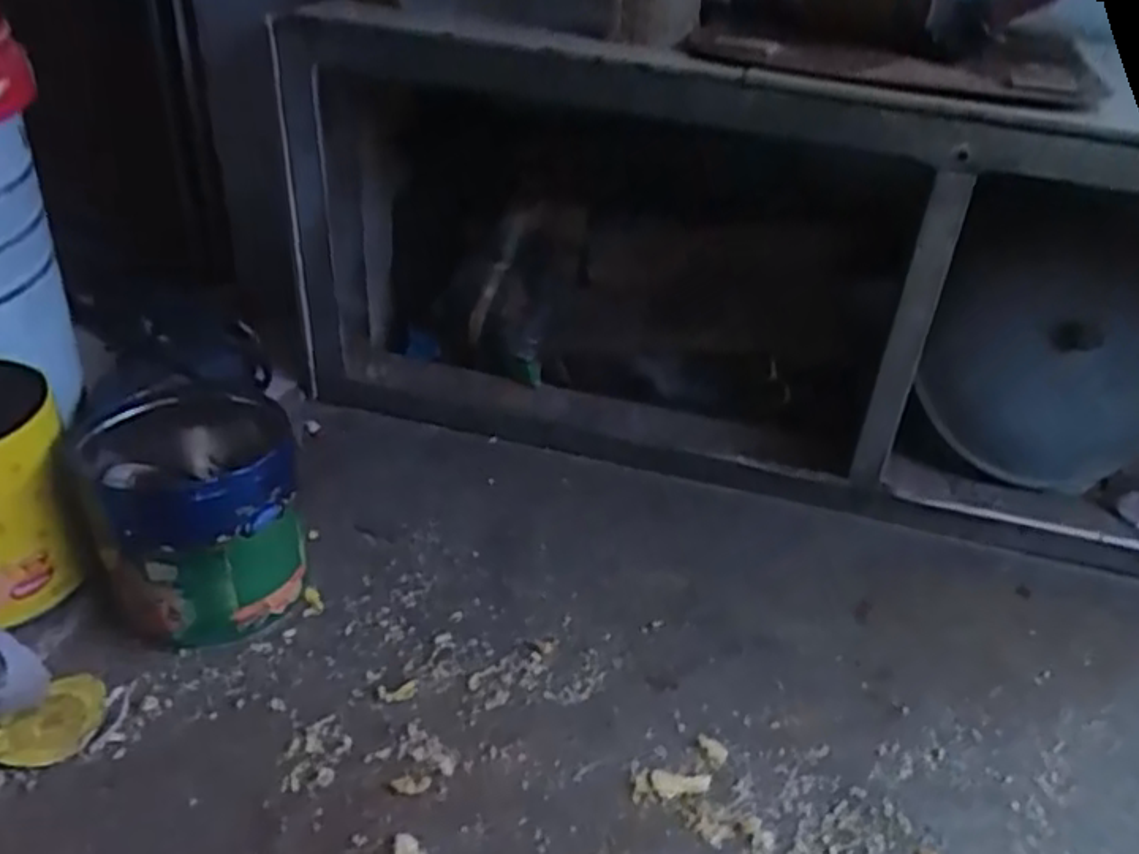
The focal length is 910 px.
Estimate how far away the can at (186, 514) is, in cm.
73.2
